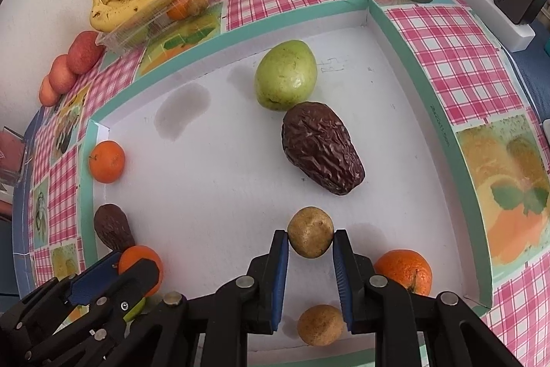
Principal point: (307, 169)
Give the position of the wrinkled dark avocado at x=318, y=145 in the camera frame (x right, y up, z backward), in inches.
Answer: (0.2, 0.6, -4.7)
